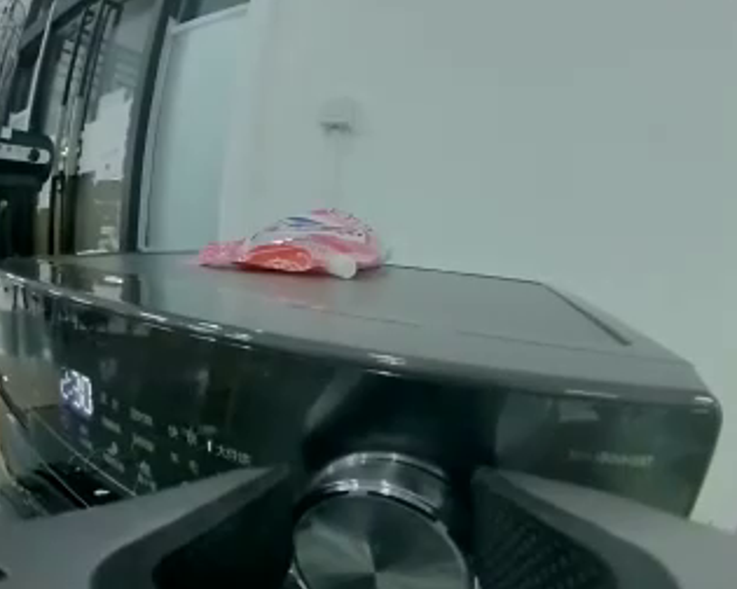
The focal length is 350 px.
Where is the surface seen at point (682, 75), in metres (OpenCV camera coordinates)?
(0.727, -0.524, 0.574)

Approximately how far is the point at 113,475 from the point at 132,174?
192.4 centimetres

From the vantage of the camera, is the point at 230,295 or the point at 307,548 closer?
the point at 307,548

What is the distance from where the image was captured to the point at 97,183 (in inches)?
70.73

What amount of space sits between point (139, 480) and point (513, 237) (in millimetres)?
806

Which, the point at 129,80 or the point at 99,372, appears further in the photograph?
the point at 129,80

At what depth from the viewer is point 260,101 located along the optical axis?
985 millimetres

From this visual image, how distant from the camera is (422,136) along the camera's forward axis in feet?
2.72

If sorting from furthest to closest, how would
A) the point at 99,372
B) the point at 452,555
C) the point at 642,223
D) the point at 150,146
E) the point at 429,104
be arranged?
the point at 150,146 > the point at 429,104 > the point at 642,223 > the point at 99,372 > the point at 452,555

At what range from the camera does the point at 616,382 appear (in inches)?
3.61

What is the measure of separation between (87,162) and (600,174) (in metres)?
2.62

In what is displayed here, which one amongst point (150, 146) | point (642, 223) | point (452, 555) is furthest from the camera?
point (150, 146)

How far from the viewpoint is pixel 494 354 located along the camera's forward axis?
0.11 metres

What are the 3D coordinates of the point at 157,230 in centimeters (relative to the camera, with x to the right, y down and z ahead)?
(-109.0, -33.5, 167.4)

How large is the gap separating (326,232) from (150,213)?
1.72m

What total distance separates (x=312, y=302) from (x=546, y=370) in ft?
0.32

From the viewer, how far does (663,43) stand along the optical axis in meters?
0.58

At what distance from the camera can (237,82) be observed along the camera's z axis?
988 mm

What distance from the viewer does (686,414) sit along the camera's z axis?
82mm

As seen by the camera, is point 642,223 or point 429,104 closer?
point 642,223

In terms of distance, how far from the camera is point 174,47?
61.05 inches

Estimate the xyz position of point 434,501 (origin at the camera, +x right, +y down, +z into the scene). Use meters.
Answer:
(0.017, 0.056, 0.085)

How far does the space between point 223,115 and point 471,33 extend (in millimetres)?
1138
